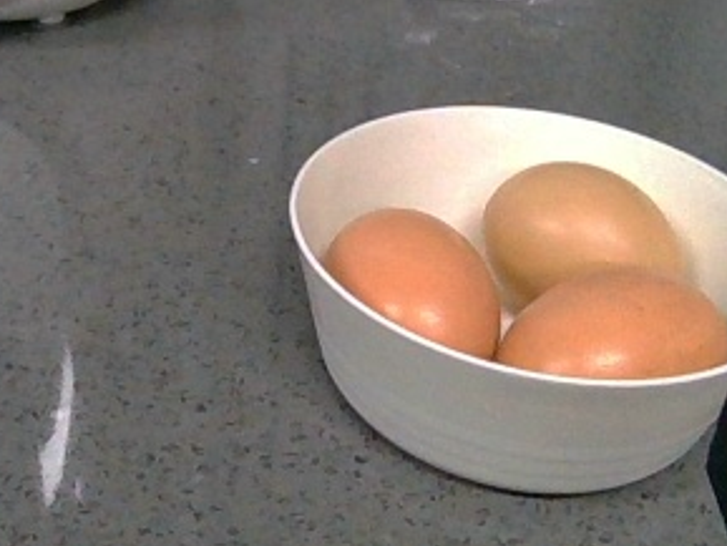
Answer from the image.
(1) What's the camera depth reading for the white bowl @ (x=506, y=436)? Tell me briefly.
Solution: The depth of the white bowl @ (x=506, y=436) is 0.219 m.
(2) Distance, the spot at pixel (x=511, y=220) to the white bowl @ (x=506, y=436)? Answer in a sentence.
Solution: A string stretched from the spot at pixel (x=511, y=220) to the white bowl @ (x=506, y=436) would measure 0.075 m.
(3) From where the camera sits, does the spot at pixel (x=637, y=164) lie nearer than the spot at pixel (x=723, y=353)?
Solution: No.
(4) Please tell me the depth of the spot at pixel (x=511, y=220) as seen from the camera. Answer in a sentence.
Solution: From the viewpoint of this photo, the spot at pixel (x=511, y=220) is 0.276 m away.
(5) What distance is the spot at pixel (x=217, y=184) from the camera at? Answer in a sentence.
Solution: The spot at pixel (x=217, y=184) has a depth from the camera of 0.340 m.
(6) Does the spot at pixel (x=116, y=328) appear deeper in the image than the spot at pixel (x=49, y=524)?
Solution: Yes.
